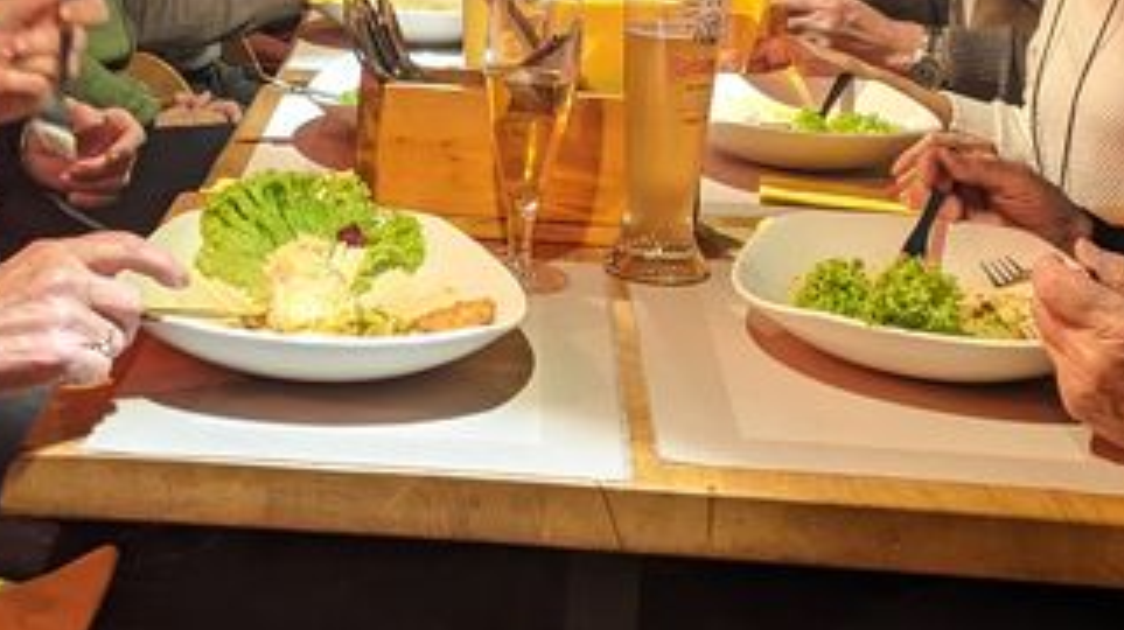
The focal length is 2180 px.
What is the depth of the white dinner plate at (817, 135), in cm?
207.5
